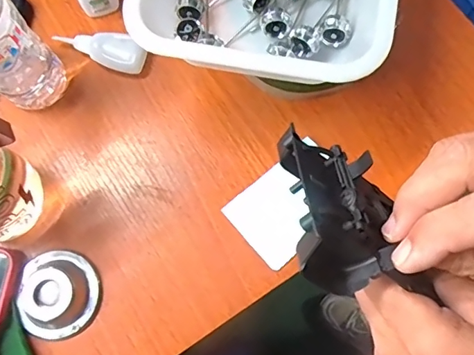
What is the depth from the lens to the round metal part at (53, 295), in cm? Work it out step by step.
Edges: (58, 250), (58, 340)
True span parallel to the image plane ≈ 7.4 cm
Span in pixels = 340 - 250 = 90 px
Focal length ≈ 470 px
Distance from the camera = focal length * true span / span in pixels = 470 * 7.4 / 90 = 38.6 cm
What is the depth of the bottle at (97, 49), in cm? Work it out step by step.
Edges: (52, 36), (143, 66)
True span parallel to the image plane ≈ 9.0 cm
Span in pixels = sqrt((143 - 52)^2 + (66 - 36)^2) = 96 px
Distance from the camera = focal length * true span / span in pixels = 470 * 9.0 / 96 = 44.1 cm
